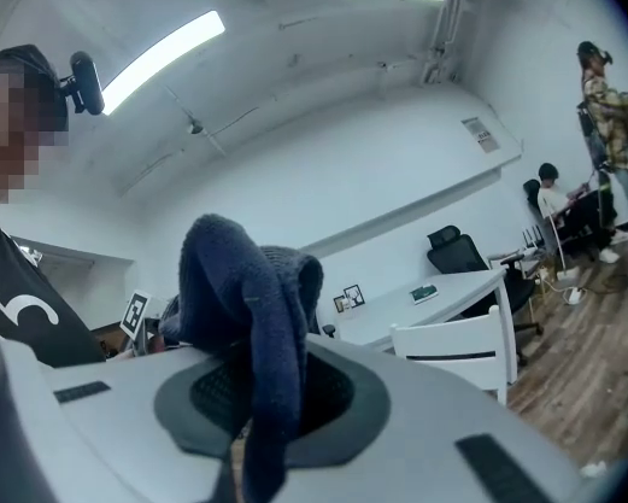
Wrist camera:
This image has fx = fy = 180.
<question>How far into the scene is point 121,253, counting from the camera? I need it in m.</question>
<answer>1.45 meters.</answer>
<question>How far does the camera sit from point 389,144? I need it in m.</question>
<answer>1.77 meters.</answer>
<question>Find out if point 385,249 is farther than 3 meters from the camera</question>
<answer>No.</answer>
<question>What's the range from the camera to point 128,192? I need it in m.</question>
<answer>1.60 meters.</answer>
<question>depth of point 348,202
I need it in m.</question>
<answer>1.72 meters.</answer>
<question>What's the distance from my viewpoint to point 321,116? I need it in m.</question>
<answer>1.90 meters.</answer>
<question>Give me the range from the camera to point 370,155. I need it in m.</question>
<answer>1.77 meters.</answer>
